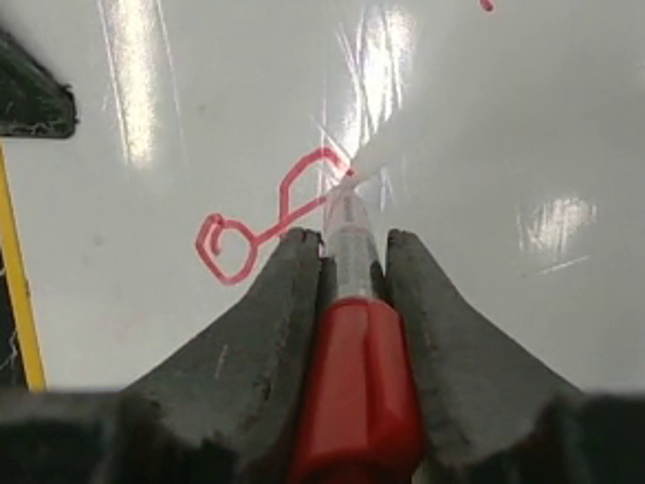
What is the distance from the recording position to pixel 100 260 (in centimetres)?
27.1

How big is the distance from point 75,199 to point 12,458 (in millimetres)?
241

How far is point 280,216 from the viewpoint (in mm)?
252

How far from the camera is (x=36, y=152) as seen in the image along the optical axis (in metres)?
0.263

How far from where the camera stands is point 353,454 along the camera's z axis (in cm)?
8.0

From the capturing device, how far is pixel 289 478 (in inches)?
3.18

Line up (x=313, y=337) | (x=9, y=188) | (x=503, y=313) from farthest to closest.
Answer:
(x=9, y=188), (x=503, y=313), (x=313, y=337)

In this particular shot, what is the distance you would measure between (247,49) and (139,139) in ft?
0.143

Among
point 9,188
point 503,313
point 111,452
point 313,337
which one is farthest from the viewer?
point 9,188

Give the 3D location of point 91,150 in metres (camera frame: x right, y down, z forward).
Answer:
(-0.069, -0.028, 0.259)

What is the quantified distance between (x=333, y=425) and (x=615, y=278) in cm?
17.0

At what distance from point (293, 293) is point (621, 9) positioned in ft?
0.454

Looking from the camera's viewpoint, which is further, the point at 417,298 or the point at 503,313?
the point at 503,313

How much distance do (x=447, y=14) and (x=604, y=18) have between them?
4.0cm

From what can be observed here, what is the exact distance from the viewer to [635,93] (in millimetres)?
215

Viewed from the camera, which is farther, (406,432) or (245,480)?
(406,432)

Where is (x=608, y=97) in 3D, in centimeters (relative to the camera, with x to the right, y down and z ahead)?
(7.4, -3.7, 21.7)

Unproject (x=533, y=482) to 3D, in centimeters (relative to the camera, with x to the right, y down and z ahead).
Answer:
(1.0, 1.1, 4.2)

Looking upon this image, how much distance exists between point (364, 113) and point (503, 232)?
0.050m

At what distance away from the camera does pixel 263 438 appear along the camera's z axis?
70mm

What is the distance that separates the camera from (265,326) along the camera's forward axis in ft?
0.338

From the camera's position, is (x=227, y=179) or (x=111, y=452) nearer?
(x=111, y=452)

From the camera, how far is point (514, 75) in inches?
8.71
